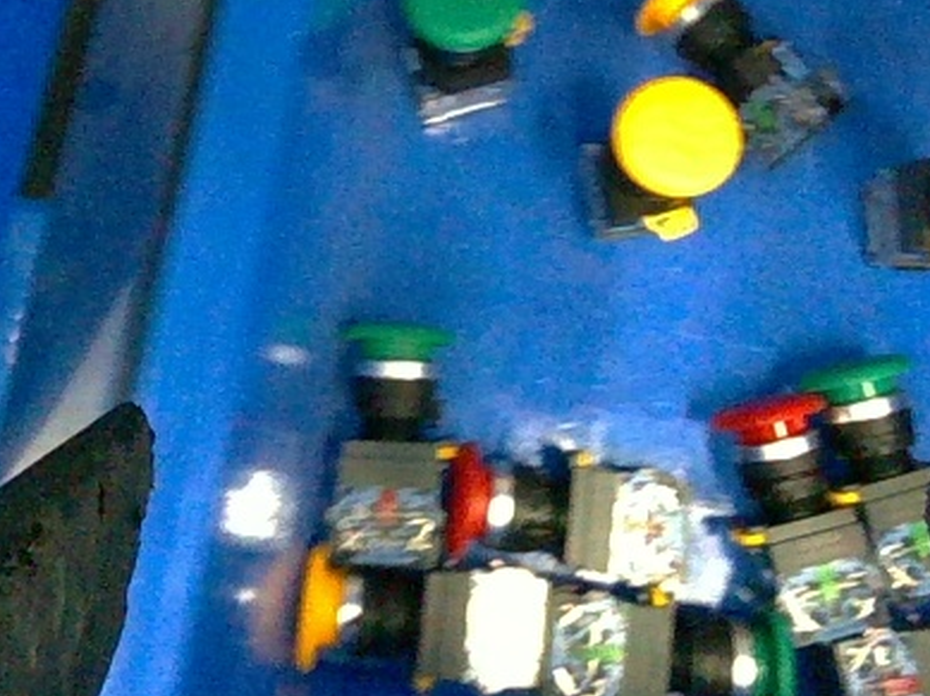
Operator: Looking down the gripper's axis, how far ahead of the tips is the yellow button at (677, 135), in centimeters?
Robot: 18 centimeters
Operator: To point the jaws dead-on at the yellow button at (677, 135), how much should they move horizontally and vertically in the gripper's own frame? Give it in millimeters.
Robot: Right by 57 millimeters and down by 44 millimeters
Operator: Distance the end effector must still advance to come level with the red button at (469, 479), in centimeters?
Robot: 14 centimeters
